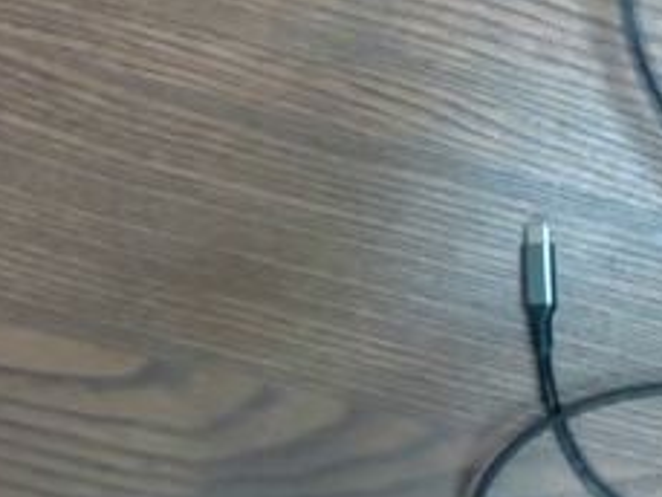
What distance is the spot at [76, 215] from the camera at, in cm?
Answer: The depth is 34 cm.
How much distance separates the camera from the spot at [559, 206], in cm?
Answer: Approximately 32 cm.
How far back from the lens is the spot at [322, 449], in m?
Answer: I'd estimate 0.33 m.
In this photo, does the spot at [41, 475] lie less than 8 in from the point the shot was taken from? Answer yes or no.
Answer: no
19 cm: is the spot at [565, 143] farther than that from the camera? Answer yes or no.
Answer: yes
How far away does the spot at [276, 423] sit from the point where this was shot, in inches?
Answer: Looks like 13 in.
